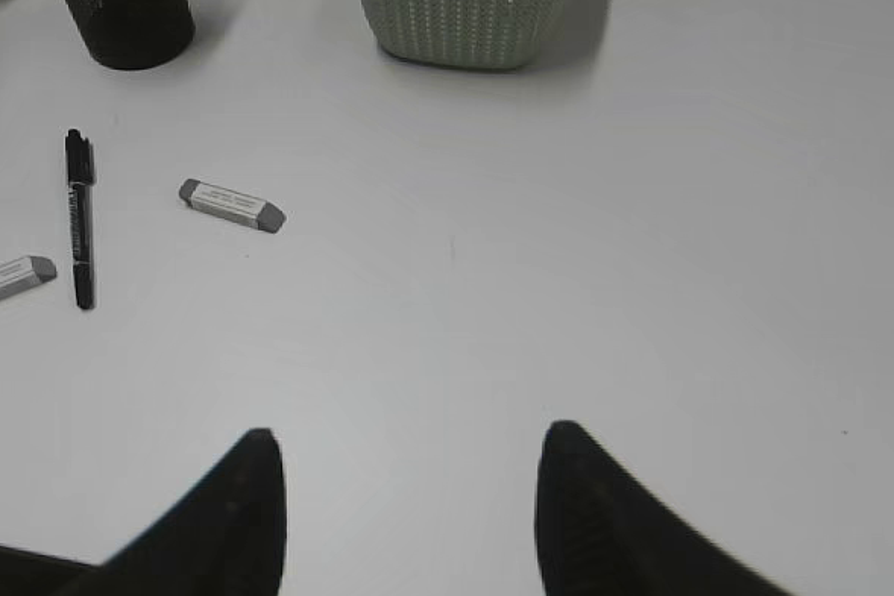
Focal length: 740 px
measured fingertip distance to the black pen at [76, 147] (mm)	442
